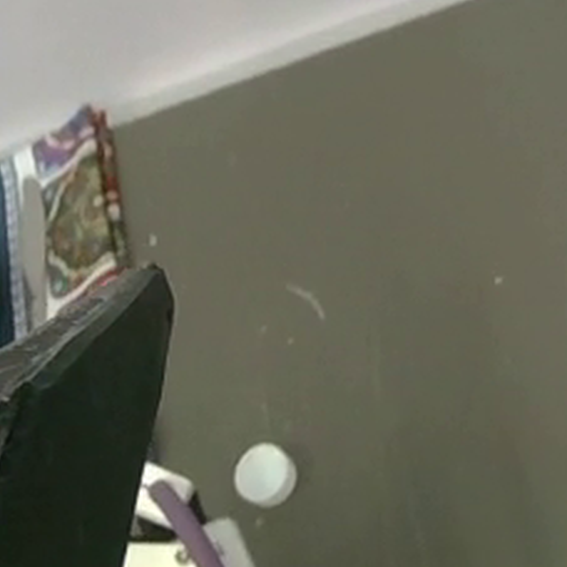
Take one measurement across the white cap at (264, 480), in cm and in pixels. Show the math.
True size ≈ 3.3 cm
Edges: (264, 443), (264, 506)
Apparent size = 506 − 443 = 63 px
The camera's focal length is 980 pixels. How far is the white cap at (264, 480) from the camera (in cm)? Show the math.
Distance = focal length × true size / apparent size = 980 × 3.3 / 63 = 51.3 cm
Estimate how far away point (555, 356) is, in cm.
52.3
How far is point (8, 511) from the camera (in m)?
0.086
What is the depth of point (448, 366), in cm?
54.1
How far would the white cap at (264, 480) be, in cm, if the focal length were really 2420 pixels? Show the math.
Distance = focal length × true size / apparent size = 2420 × 3.3 / 63 = 126.8 cm
